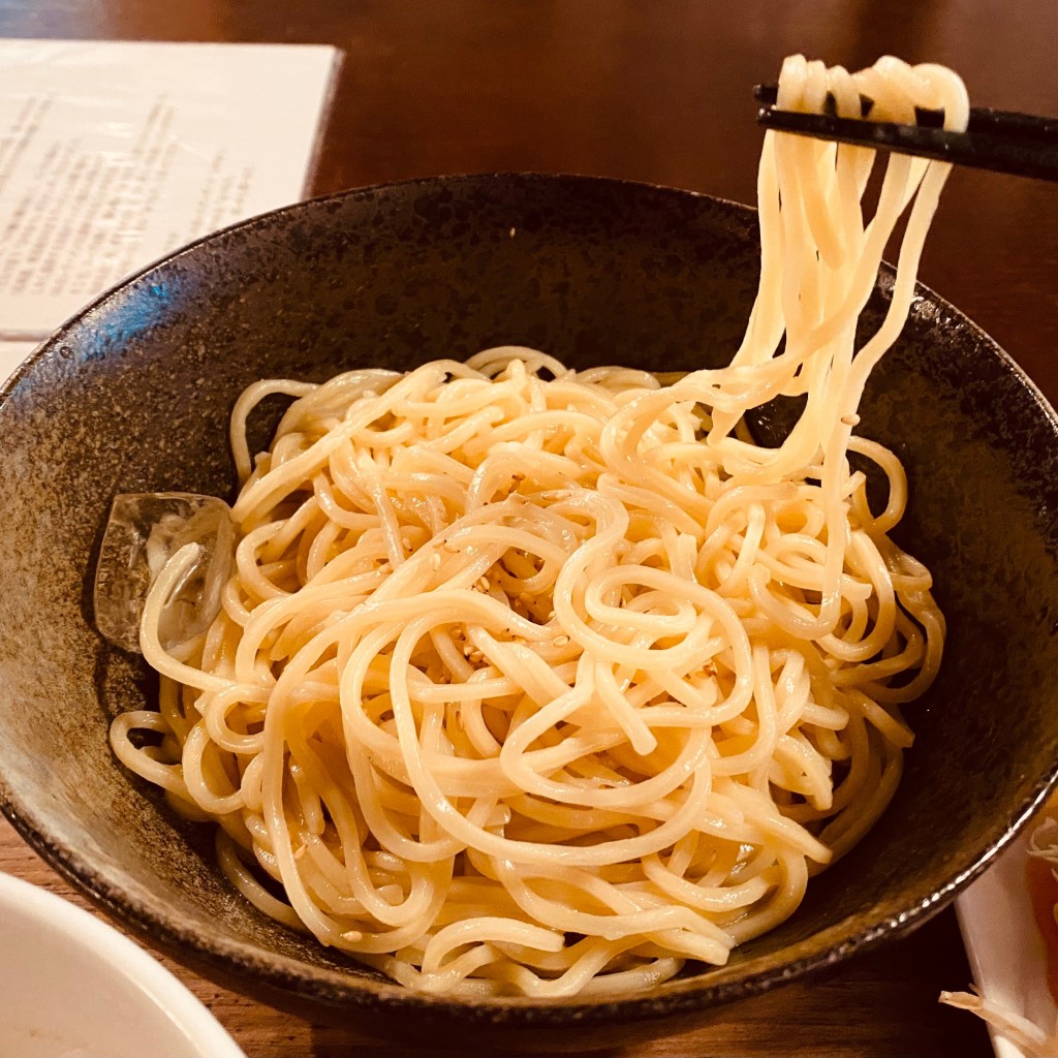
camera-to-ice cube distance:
27.1 centimeters.
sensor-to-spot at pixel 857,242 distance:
25.2 centimeters.
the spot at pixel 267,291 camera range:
30.0 centimeters.
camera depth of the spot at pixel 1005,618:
25.6 centimeters.
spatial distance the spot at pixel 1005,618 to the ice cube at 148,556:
15.4 centimeters.
